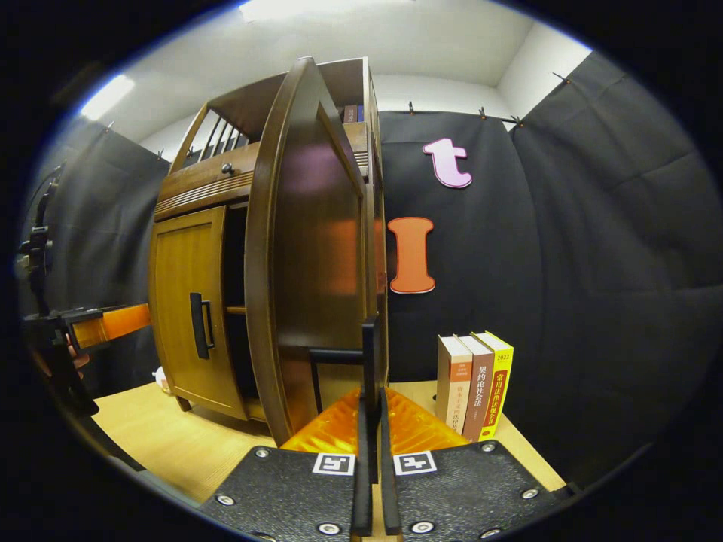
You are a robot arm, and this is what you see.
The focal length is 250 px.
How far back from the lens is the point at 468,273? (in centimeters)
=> 84.0 centimeters
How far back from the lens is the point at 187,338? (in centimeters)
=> 44.4 centimeters
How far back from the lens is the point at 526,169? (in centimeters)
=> 81.2 centimeters
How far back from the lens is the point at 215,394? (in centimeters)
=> 43.3 centimeters
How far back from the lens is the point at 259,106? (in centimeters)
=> 65.5 centimeters
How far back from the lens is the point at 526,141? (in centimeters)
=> 77.9 centimeters
